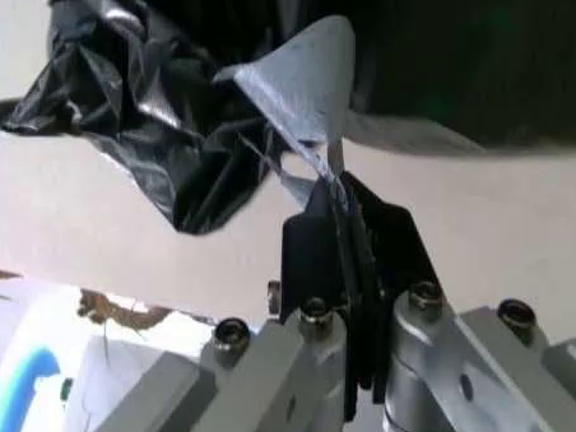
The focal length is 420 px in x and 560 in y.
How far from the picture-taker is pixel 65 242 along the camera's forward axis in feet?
1.87

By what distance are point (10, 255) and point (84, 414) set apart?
586mm

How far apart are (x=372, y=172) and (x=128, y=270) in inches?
15.07

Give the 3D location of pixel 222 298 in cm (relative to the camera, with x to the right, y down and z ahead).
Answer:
(-10.1, 9.5, 63.8)

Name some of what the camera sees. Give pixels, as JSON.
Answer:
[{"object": "bag", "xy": [140, 144]}]

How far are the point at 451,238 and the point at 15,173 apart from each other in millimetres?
511

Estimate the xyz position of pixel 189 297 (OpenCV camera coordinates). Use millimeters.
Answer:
(-153, 94, 644)

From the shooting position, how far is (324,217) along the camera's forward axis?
12.4cm

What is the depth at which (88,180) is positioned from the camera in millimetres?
476

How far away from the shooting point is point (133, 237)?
548 millimetres

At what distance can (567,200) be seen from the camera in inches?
16.11

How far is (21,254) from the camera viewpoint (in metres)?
0.60

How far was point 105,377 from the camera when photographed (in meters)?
1.12

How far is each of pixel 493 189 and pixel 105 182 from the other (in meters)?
0.42

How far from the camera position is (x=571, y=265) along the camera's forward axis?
1.570 ft
